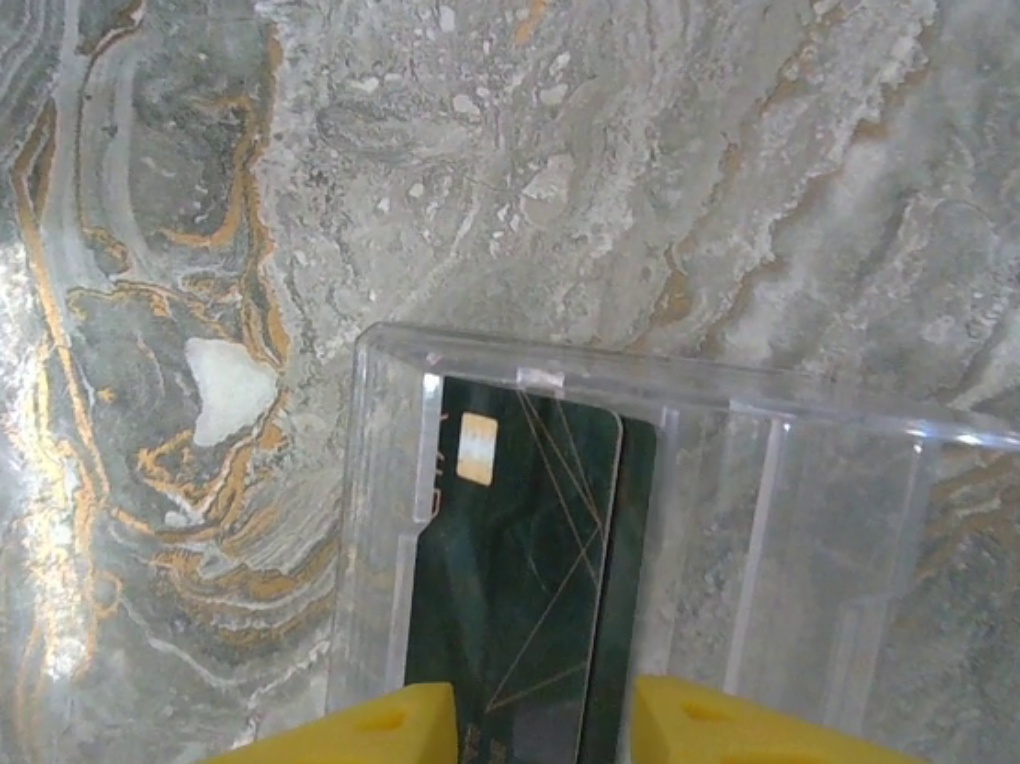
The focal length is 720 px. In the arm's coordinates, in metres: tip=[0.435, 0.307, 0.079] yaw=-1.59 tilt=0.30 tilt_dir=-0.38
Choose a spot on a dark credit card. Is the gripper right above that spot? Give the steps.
Dark credit card: pixel (511, 557)
Where the gripper would land: (525, 641)
Offset right in the picture ≈ -0.002 m
Offset up in the picture ≈ 0.013 m
Picture right, in the arm's axes = (cos(yaw), sin(yaw)) = (cos(-1.59), sin(-1.59)) = (-0.019, -1.000)
Picture up, in the arm's axes = (-sin(yaw), cos(yaw)) = (1.000, -0.019)
Move = offset right × picture right + offset up × picture up = -0.002 × (-0.019, -1.000) + 0.013 × (1.000, -0.019) = (0.013, 0.002) m
New position = tip + move = (0.435, 0.307) + (0.013, 0.002) = (0.448, 0.309) m
Distance to move = √(0.013² + 0.002²) = 0.013 m
Lined up (within 0.02 m)? 0.013 < 0.02, so yes
